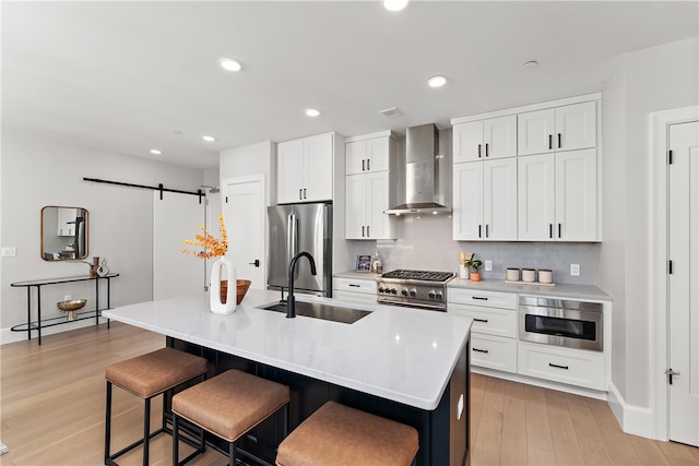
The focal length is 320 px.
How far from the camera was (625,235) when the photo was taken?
2.25 m

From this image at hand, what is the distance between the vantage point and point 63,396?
2.73 m

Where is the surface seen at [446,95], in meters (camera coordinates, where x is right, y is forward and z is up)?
(0.88, 2.91, 1.26)

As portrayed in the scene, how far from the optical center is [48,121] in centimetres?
362

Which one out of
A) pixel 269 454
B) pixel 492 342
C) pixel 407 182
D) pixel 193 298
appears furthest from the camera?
pixel 407 182

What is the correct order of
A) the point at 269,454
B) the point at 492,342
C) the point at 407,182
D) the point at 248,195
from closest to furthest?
the point at 269,454 < the point at 492,342 < the point at 407,182 < the point at 248,195

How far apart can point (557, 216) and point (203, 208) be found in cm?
581

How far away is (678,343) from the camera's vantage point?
6.80 ft

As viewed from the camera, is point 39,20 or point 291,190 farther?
point 291,190

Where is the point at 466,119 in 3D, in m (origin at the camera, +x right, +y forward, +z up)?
(1.25, 3.39, 1.21)

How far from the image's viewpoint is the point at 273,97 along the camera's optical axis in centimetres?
298

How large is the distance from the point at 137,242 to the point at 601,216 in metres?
6.24

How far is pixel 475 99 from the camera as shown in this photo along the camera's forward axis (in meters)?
2.99

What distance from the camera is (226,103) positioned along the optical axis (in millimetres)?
3096

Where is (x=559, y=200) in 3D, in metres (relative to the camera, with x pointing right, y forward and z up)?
(1.97, 2.99, 0.31)

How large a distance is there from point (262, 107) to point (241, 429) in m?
2.82

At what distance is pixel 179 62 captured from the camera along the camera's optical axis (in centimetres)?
237

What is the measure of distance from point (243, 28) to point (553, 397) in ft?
12.0

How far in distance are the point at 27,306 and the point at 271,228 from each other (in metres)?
3.24

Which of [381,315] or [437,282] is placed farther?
[437,282]

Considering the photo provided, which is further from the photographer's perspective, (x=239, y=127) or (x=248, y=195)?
(x=248, y=195)

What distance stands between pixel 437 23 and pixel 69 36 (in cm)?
235

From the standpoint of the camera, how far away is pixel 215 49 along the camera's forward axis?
220cm
